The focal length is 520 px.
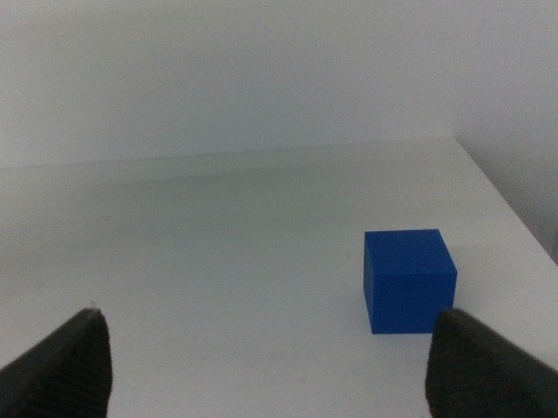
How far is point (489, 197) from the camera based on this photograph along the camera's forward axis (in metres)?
0.518

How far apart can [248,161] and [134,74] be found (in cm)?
16.4

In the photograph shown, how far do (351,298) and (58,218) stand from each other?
0.310 m

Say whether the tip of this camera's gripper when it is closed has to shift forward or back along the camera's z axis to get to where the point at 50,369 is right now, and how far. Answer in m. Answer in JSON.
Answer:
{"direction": "back", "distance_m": 0.033}

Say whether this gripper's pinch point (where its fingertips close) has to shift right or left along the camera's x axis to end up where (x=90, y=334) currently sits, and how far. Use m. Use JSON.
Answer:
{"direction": "left", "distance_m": 0.035}

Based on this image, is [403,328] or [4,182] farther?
[4,182]

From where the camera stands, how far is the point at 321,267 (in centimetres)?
42.8

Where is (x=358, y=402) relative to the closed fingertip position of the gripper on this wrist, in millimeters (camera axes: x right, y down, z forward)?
(49, 79, 191)

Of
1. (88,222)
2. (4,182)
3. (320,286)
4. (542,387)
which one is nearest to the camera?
(542,387)

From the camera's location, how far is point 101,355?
0.359ft

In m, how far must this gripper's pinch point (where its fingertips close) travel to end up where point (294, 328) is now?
0.252

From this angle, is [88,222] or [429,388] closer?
[429,388]

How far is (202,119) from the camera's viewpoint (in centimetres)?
62.1

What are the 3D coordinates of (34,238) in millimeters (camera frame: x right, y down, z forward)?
(-235, 29, 489)

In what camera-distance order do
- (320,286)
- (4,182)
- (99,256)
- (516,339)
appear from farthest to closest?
(4,182) > (99,256) > (320,286) > (516,339)

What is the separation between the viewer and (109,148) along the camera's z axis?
0.632m

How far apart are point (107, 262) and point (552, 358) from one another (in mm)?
337

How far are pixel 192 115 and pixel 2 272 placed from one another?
0.279 meters

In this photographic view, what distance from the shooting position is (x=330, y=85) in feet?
2.000

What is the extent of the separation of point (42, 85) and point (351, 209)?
0.381m

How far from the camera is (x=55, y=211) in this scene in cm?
53.3

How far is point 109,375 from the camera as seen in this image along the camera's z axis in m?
0.116

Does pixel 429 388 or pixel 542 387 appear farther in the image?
pixel 429 388

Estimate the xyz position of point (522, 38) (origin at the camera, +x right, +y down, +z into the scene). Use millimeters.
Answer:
(262, -184, 595)

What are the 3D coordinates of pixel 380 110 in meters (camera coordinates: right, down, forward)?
(0.118, -0.115, 0.628)

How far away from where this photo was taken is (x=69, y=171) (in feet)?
2.039

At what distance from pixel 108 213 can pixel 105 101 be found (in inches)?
6.14
